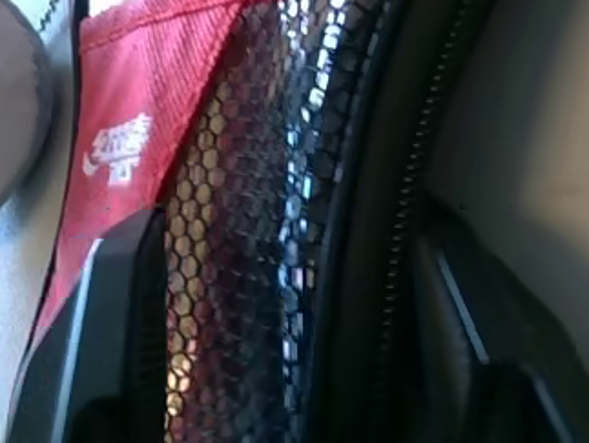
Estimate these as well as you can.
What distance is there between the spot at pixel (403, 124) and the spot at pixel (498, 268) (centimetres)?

2.4cm

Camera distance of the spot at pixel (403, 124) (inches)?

4.1in

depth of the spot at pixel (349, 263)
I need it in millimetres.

105mm

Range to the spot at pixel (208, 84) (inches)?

5.1in

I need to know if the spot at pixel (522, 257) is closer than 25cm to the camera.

yes

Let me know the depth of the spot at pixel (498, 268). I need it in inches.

4.0in

